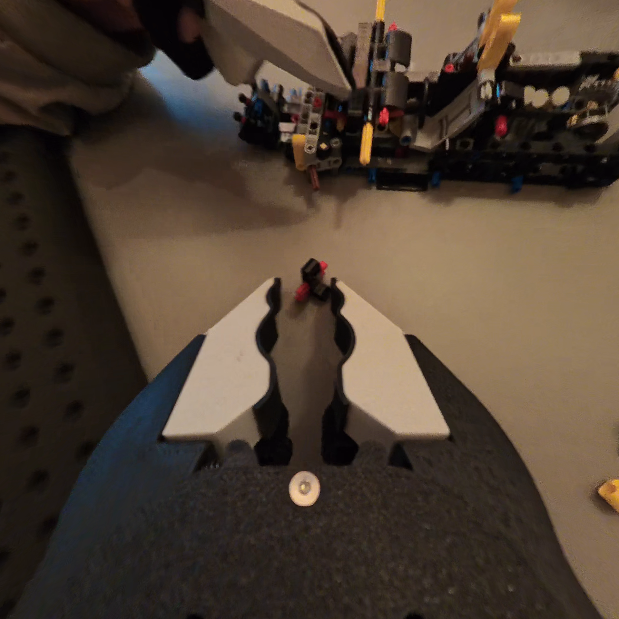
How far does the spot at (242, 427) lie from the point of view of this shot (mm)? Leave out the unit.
66
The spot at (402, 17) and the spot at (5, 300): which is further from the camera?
spot at (402, 17)
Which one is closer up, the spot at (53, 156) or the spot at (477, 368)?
spot at (477, 368)
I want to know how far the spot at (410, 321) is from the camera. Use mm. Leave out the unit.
147
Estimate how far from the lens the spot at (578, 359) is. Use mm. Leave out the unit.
134
